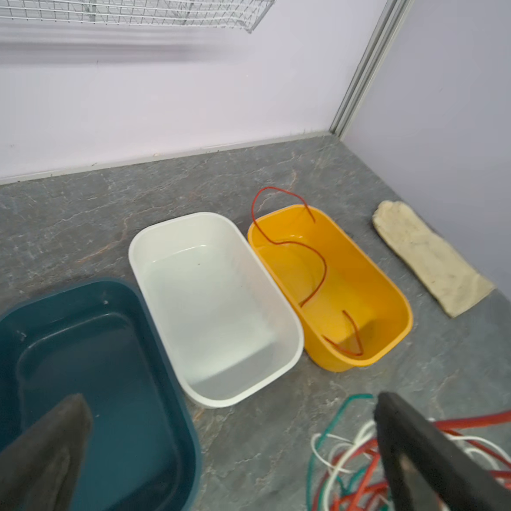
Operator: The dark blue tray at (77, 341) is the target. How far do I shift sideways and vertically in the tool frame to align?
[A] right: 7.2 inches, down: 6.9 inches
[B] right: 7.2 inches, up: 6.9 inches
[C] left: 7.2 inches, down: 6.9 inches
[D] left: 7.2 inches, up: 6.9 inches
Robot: C
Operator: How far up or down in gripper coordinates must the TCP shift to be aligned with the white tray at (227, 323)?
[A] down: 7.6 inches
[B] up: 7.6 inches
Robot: A
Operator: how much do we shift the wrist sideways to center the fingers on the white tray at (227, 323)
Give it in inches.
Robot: right: 0.3 inches
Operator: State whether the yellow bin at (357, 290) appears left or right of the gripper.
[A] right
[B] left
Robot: A
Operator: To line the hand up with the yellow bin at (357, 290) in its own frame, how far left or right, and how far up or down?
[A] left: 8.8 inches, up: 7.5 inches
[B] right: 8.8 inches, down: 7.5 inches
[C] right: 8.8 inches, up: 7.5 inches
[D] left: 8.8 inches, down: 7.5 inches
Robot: B
